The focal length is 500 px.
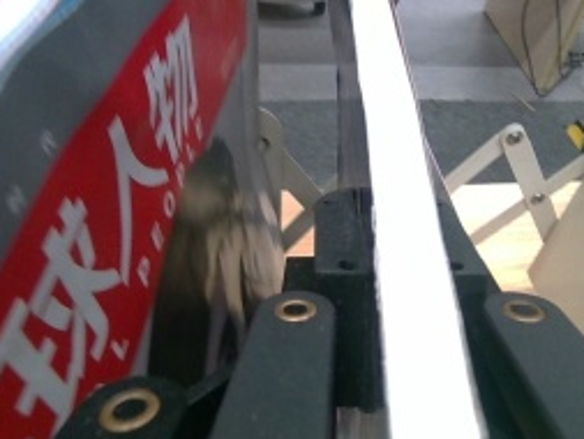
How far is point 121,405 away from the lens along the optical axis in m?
0.063

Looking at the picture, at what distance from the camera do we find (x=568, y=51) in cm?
154.5

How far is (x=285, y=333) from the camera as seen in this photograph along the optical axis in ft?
0.226

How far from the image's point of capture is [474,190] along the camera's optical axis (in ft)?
1.447

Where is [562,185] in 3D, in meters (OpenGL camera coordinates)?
(0.164, 0.020, -0.292)

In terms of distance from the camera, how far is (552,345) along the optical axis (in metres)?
0.063

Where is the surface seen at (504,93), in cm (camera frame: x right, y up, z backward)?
(71.2, 42.1, -161.7)

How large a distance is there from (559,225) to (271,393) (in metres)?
0.309

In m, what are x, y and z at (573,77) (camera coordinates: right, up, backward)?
(1.008, 0.508, -1.703)

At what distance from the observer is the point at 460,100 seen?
158.5cm

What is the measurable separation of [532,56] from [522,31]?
0.109 metres

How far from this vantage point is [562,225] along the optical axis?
1.019ft

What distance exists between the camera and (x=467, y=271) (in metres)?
0.077

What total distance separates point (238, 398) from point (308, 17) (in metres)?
1.996

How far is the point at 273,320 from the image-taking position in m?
0.072
